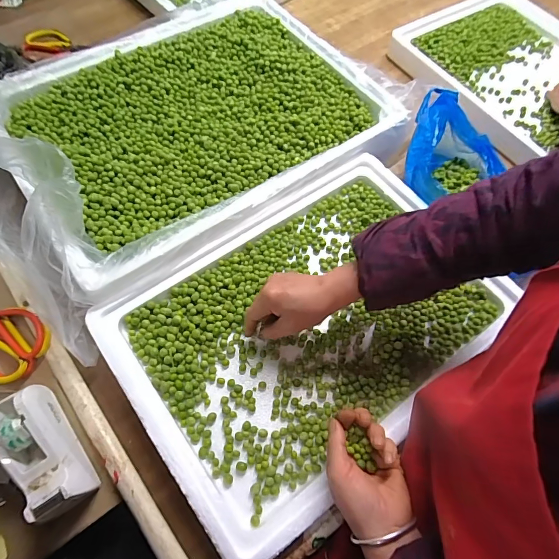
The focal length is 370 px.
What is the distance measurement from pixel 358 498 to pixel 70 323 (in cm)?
39.9

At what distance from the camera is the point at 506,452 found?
214 millimetres

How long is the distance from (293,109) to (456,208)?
0.42 meters

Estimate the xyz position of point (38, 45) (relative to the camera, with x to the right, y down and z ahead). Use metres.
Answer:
(-0.504, -0.487, 0.778)

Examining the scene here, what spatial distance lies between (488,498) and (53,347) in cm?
48.6

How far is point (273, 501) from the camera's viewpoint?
1.344 feet

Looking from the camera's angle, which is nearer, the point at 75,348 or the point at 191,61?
the point at 75,348

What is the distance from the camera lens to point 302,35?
2.503 feet

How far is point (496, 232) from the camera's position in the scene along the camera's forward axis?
359mm

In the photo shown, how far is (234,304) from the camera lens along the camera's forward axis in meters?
0.51

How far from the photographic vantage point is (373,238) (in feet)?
1.33

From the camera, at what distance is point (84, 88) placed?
25.69 inches

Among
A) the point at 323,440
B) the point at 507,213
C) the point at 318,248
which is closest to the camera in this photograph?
the point at 507,213

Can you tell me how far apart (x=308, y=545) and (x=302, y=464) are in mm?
80

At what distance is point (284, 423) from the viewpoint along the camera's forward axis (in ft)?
1.47

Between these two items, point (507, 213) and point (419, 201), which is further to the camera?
point (419, 201)

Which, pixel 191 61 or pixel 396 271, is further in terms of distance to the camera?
pixel 191 61

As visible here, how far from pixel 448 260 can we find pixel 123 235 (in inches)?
16.35

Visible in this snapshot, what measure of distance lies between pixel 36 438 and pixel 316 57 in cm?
76.9

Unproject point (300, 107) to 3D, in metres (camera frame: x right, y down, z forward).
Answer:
(0.039, -0.312, 0.689)

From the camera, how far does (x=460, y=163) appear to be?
0.69 m

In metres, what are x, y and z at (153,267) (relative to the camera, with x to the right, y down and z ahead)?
(-0.169, -0.015, 0.491)

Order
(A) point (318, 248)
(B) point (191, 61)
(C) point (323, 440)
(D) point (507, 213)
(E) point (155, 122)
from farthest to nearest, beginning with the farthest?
(B) point (191, 61)
(E) point (155, 122)
(A) point (318, 248)
(C) point (323, 440)
(D) point (507, 213)
